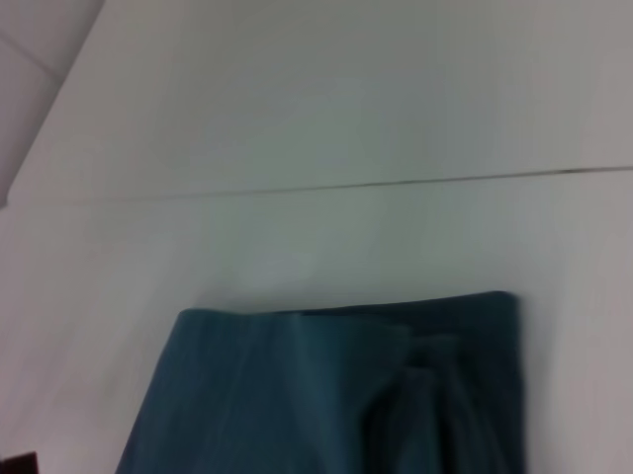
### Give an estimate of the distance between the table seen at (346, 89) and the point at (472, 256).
211 mm

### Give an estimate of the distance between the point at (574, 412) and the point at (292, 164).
294 mm

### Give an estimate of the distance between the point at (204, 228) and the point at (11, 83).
466 mm

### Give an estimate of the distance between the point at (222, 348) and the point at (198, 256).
134 mm

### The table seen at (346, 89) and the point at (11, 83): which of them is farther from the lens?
The point at (11, 83)

